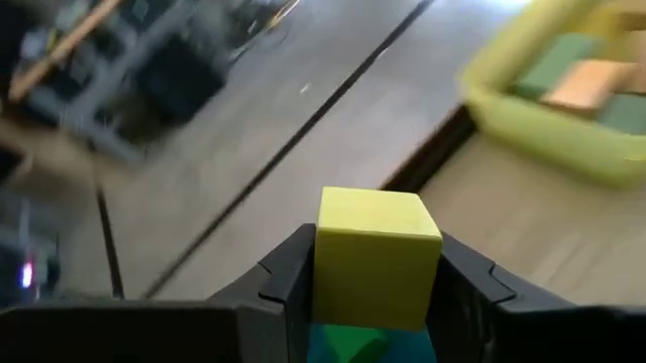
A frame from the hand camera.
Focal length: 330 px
<question>Which way does the orange block at (x=596, y=77) slide in the picture if it's pulled toward the yellow-green block at (x=378, y=246), right or left?</question>
<answer>left</answer>
<question>If the orange block at (x=596, y=77) were pushed directly away from the centre of the photo, which way would it move in the image, left or right?</question>
<answer>right</answer>
